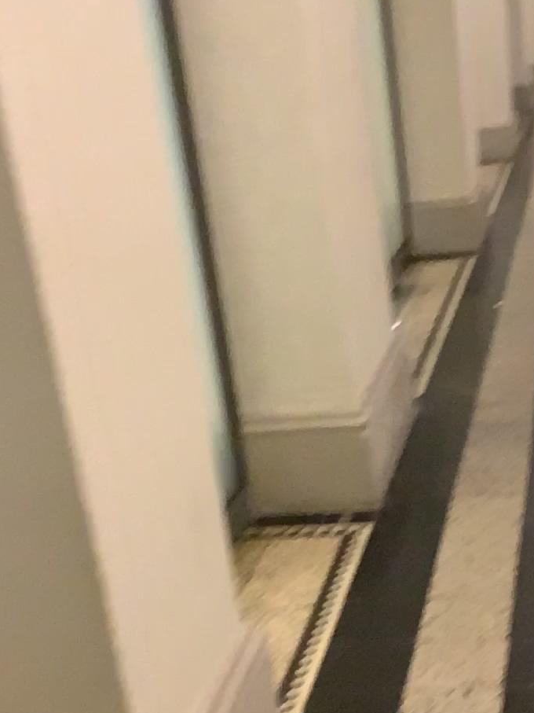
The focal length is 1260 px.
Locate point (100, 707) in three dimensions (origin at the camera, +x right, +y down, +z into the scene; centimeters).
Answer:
(-23, 48, 173)

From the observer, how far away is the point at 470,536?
3.25 metres

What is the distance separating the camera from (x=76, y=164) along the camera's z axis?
1818 mm

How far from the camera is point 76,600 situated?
1699 mm

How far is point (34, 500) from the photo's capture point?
1.65 metres

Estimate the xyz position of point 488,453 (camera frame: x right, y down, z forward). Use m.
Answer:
(0.68, 0.30, 3.82)

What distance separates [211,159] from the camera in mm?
3278

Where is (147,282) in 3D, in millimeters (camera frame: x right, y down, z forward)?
(-188, -116, 2019)

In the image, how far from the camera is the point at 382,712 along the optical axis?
8.15 ft

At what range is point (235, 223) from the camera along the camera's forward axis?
330 centimetres

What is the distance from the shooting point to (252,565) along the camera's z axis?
322 cm

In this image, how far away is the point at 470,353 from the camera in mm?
4836
